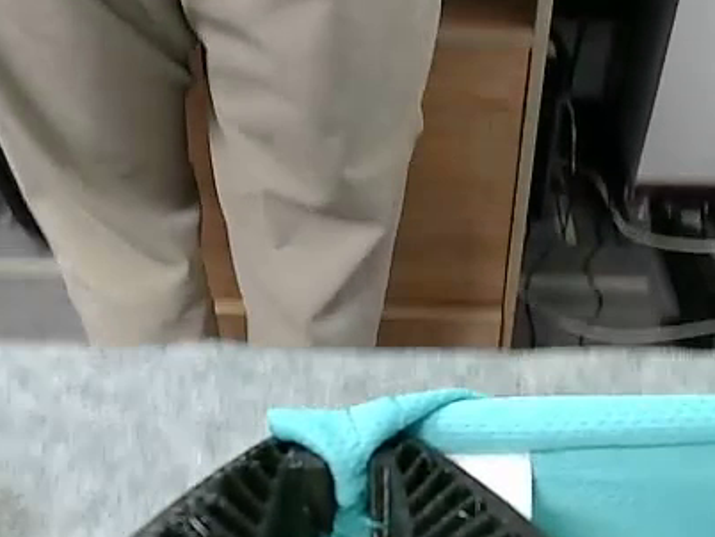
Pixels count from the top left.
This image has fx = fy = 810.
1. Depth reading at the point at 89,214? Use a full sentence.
The camera sees the point at 89,214 at a depth of 604 millimeters.
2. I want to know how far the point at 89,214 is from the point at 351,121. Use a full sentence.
Taking depth into account, the point at 89,214 and the point at 351,121 are 218 millimeters apart.
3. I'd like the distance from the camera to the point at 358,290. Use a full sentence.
Looking through the camera, the point at 358,290 is about 608 millimeters away.
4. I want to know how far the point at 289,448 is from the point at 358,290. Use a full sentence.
The distance separating the point at 289,448 and the point at 358,290 is roughly 484 millimeters.
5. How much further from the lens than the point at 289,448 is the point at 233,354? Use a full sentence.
How much farther the point at 233,354 is than the point at 289,448 from the camera: 197 millimeters.
